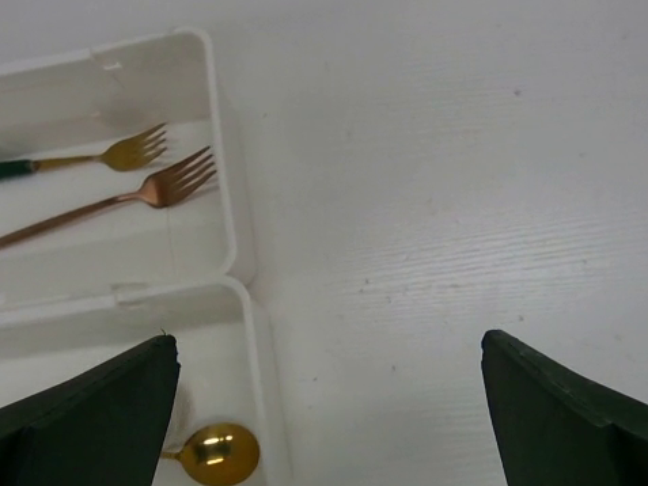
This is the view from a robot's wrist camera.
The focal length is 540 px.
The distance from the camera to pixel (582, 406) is 86 millimetres.
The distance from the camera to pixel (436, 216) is 356 millimetres.
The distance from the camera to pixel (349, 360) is 345 millimetres.
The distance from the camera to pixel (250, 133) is 385 millimetres.
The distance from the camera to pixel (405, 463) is 327 millimetres.
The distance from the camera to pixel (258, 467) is 335 millimetres.
